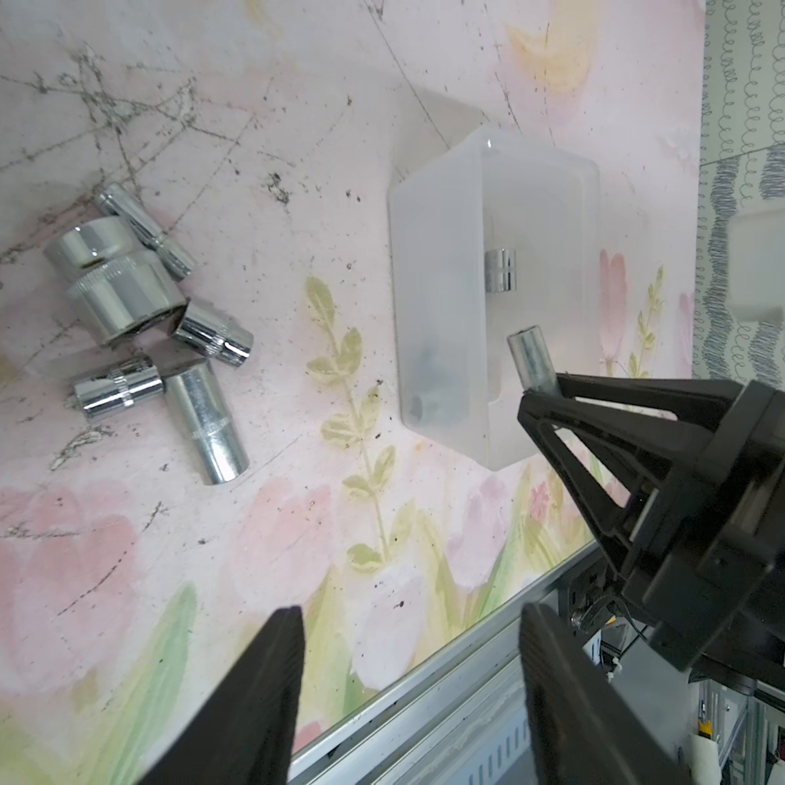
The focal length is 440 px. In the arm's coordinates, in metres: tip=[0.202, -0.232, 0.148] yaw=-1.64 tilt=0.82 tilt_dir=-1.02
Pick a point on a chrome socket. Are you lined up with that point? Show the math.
Chrome socket: pixel (195, 396)
Where the gripper would land, going straight down: (214, 499)
Gap right in the picture ≈ -0.013 m
Gap up in the picture ≈ 0.044 m
Picture right, in the arm's axes = (cos(yaw), sin(yaw)) = (cos(-1.64), sin(-1.64)) = (-0.069, -0.998)
Picture up, in the arm's axes = (-sin(yaw), cos(yaw)) = (0.998, -0.069)
Move = gap right · picture right + gap up · picture up = -0.013 · (-0.069, -0.998) + 0.044 · (0.998, -0.069) = (0.045, 0.010) m
Goal = tip + move = (0.202, -0.232) + (0.045, 0.010) = (0.247, -0.222) m
Length of the move = √(0.045² + 0.010²) = 0.046 m
Lined up (within 0.02 m)? 0.046 ≥ 0.02, so no
